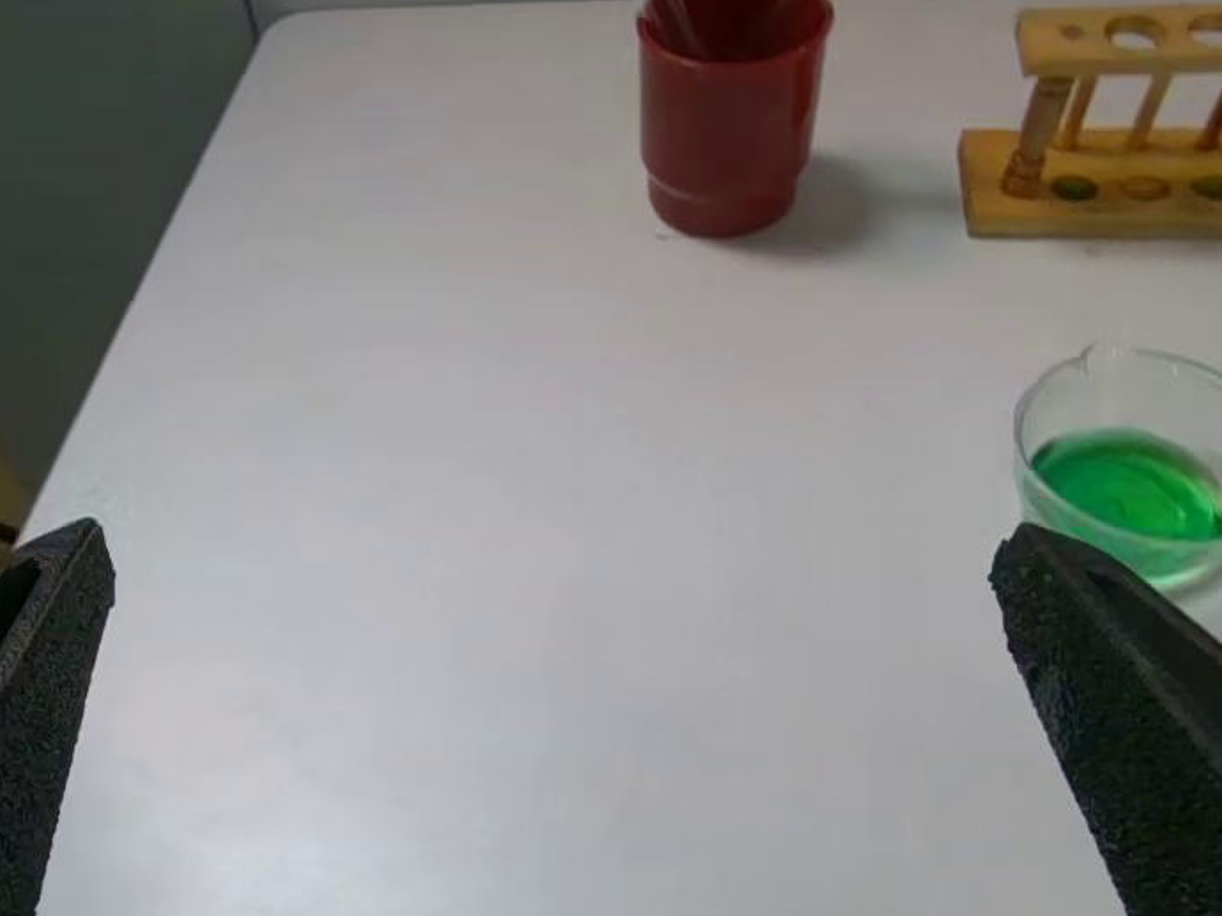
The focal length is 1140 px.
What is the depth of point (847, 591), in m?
0.415
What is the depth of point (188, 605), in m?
0.450
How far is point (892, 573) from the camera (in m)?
0.416
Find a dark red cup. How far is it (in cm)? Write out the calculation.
Pixel: (734, 25)
Endpoints: (642, 102), (816, 102)
Size in pixels = 816 - 642 = 174 px
Actual size ~ 7.3 cm
Depth = focal length * actual size / size in pixels = 1140 * 7.3 / 174 = 47.8 cm
